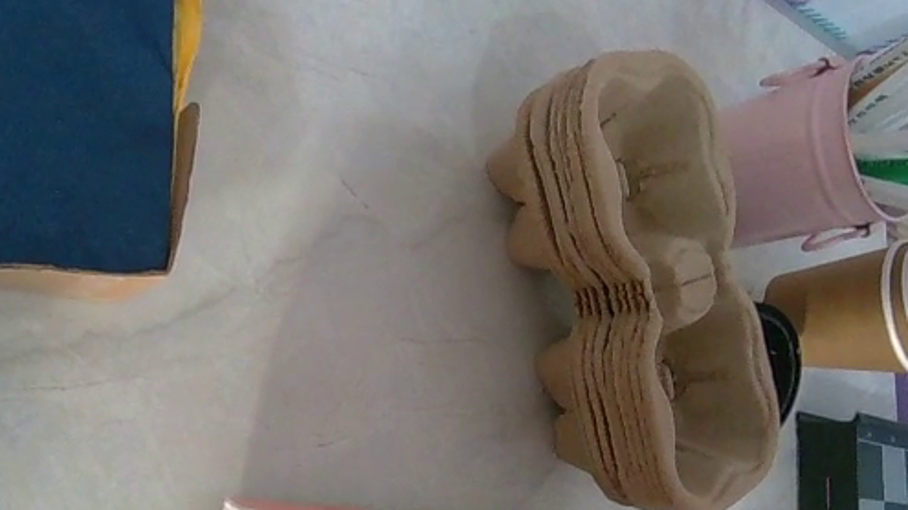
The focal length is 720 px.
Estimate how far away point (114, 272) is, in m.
0.22
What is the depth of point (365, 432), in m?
0.32
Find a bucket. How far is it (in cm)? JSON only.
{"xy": [798, 182], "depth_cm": 39.2}
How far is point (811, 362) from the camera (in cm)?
48.9
